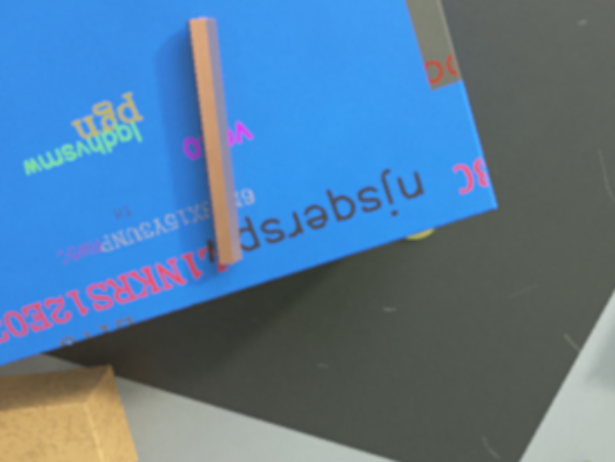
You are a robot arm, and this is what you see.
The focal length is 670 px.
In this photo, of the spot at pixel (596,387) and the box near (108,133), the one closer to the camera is the box near (108,133).
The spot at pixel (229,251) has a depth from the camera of 20.7 centimeters.
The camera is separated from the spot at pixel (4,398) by 30.2 centimeters.
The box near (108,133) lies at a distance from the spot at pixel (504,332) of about 19.1 centimeters.
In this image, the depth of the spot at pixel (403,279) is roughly 29.4 centimeters.
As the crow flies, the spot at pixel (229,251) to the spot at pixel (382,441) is 16.2 centimeters.
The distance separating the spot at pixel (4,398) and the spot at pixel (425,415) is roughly 19.1 centimeters.
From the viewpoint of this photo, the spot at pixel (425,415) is 31.6 centimeters away.
